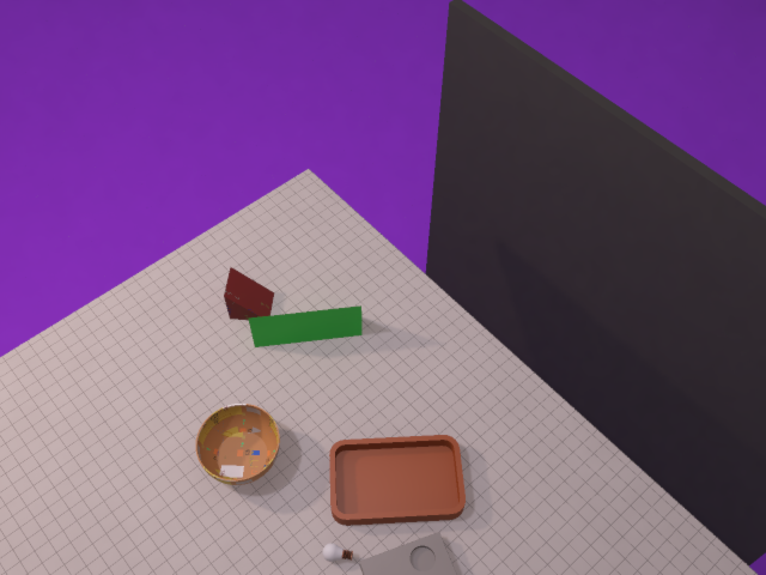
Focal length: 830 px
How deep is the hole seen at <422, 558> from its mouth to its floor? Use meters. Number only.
0.006
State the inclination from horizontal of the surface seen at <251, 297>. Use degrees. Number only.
46
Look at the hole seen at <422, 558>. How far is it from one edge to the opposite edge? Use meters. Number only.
0.030
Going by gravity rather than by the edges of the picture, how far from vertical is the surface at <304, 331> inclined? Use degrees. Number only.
0
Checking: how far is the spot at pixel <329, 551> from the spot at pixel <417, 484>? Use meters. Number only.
0.141
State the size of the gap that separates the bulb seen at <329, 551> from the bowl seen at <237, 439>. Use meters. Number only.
0.115
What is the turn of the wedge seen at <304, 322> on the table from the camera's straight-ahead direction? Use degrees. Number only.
81
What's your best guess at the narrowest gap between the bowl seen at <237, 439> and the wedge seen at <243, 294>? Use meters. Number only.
0.157
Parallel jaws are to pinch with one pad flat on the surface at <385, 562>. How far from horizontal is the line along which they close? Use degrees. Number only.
90
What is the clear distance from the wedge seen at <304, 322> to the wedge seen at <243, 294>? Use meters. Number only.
0.007
